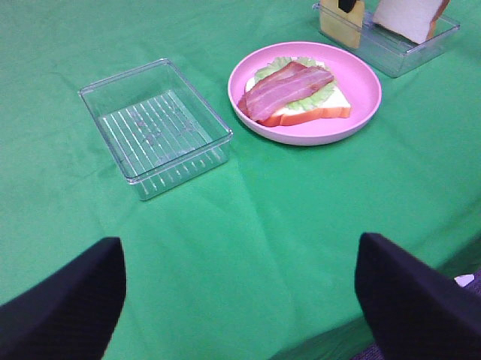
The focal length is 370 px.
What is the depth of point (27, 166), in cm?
47.9
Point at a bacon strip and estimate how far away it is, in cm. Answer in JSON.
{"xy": [263, 101], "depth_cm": 50.2}
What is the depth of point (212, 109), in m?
0.47
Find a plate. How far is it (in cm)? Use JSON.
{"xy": [358, 82], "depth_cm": 54.6}
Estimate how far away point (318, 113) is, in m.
0.50
